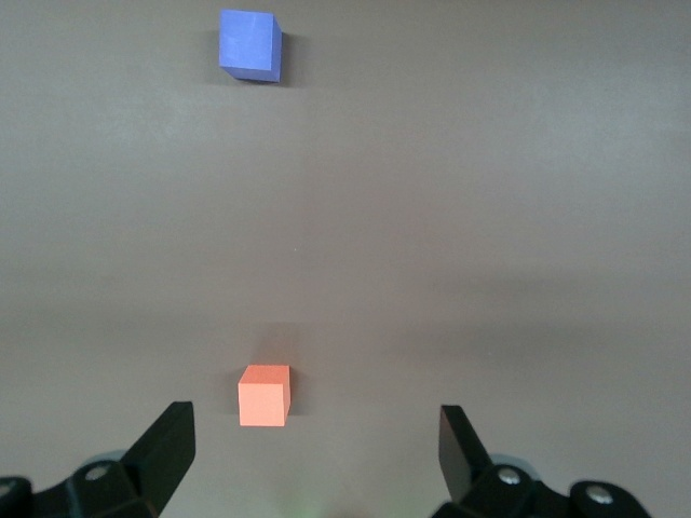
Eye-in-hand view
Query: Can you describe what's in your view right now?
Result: A blue block and an orange block sit apart on a plain grey surface, with the two black fingers of my gripper at the bottom edge.
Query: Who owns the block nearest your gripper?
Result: I can't tell who owns it from the picture.
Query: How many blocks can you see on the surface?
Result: Two blocks.
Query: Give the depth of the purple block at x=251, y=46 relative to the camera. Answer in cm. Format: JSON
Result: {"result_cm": 47}
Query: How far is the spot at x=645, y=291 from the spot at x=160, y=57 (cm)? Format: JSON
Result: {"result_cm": 73}
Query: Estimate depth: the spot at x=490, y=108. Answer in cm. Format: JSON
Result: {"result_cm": 54}
